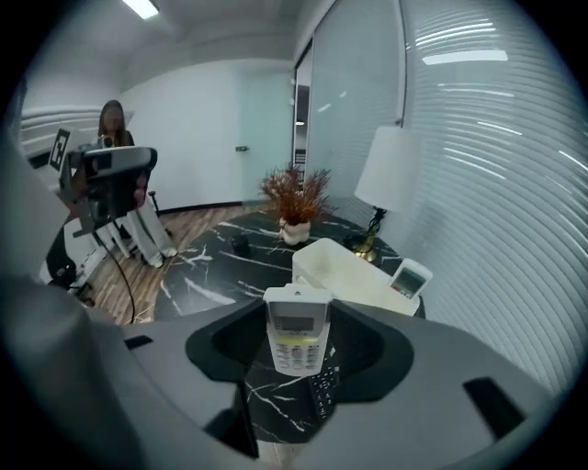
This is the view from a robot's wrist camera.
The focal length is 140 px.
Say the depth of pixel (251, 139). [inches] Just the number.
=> 73.1
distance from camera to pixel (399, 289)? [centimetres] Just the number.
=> 21.1
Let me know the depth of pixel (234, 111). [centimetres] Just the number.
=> 155.5
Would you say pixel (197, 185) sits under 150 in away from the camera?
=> yes
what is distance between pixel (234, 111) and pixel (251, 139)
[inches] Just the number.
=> 20.3
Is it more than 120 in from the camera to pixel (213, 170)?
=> no
